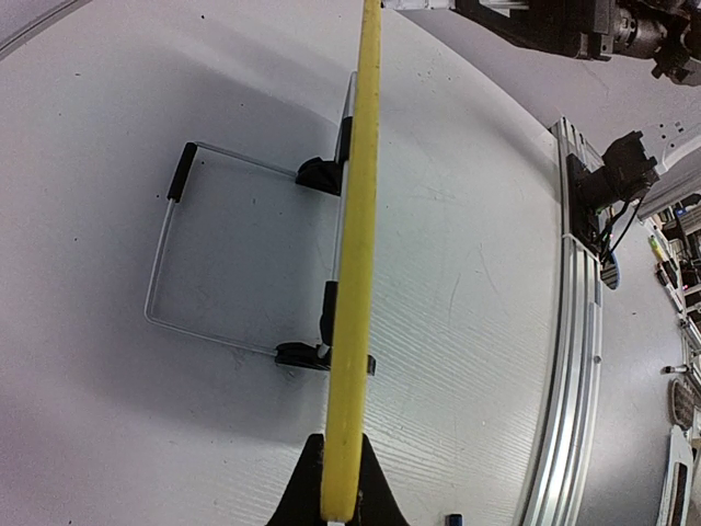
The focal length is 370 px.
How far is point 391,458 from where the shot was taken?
10.43 inches

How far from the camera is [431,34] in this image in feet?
1.87

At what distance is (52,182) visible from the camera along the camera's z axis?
0.768 feet

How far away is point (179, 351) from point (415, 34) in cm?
58.6

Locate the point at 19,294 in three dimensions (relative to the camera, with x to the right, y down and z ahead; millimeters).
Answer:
(-230, 27, 197)

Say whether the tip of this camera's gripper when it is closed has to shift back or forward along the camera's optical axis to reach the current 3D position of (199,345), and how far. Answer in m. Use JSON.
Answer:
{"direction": "forward", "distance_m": 0.149}

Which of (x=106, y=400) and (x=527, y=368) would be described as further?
(x=527, y=368)

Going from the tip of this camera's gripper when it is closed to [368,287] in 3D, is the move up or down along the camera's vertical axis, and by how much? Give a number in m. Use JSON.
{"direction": "up", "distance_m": 0.046}

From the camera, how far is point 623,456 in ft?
1.23

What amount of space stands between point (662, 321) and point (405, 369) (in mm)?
672

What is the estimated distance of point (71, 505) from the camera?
0.16 m

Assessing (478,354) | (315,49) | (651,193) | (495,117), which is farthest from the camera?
(651,193)

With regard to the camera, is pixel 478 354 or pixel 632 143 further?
pixel 632 143

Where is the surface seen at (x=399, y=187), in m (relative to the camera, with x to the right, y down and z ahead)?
(0.060, -0.070, 0.378)

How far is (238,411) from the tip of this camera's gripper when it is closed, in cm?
16.9

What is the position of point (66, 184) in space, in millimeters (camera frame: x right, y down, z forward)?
(-220, -57, 239)

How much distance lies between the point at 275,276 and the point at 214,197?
0.270 ft

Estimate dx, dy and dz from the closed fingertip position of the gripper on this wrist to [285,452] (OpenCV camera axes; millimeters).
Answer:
(-40, 87, 144)

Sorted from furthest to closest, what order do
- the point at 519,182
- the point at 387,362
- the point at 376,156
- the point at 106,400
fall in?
the point at 519,182 → the point at 387,362 → the point at 106,400 → the point at 376,156

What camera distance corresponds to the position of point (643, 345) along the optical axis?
0.49 metres

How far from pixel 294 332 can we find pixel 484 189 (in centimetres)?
30.8

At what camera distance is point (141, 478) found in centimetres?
19.1

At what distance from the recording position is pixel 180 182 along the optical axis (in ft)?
0.90

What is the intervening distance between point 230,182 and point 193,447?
209mm

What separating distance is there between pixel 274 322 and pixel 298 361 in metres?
0.04

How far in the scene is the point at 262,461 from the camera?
22.8cm

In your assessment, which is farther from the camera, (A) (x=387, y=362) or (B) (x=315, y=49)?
(B) (x=315, y=49)
